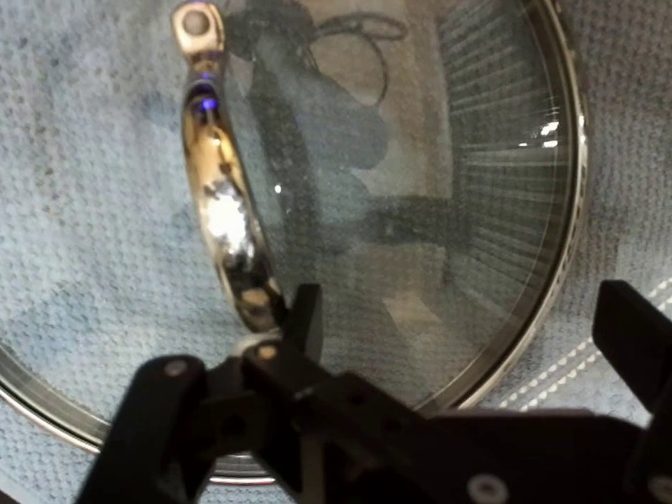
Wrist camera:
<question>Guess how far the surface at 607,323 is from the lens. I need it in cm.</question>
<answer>14.9 cm.</answer>
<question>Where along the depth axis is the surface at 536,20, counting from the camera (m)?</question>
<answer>Somewhere near 0.182 m.</answer>
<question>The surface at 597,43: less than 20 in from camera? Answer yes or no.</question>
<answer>yes</answer>
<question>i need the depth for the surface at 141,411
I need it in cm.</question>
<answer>Maybe 9.7 cm.</answer>
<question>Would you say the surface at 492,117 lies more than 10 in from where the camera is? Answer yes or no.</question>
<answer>no</answer>
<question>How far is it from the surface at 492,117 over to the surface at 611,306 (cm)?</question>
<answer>Just about 8.5 cm.</answer>
